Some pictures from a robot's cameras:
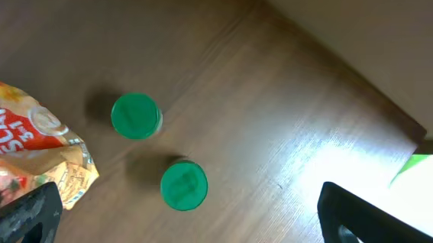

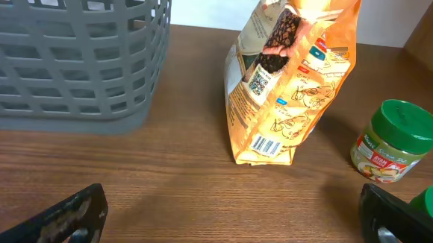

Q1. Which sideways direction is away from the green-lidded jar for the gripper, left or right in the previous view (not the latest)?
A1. Right.

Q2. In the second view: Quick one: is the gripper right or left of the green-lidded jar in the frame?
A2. Left.

